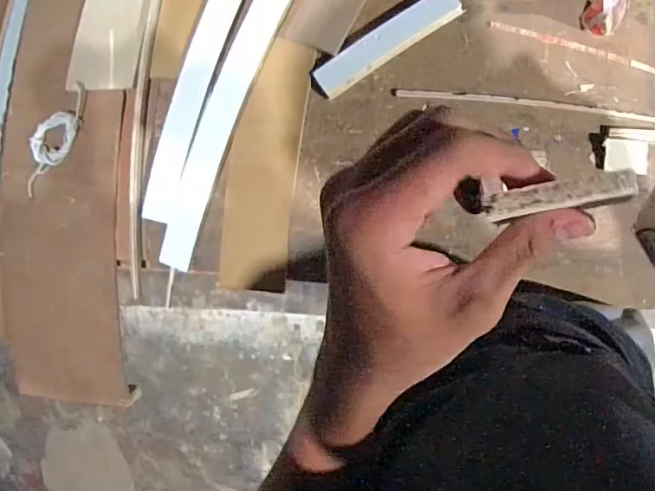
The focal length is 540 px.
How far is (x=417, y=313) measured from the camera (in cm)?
20.5

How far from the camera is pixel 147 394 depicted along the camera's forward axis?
4.517ft

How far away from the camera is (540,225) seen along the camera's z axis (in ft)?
0.649

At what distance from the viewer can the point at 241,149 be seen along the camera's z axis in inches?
25.50

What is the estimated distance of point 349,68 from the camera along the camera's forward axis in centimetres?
62.3

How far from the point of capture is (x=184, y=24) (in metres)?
0.628

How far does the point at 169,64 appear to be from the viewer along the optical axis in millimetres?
636

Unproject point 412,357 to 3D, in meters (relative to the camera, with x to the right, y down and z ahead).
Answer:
(0.034, 0.046, 0.217)

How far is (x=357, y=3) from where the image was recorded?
0.612 meters

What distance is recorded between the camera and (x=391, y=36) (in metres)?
0.608
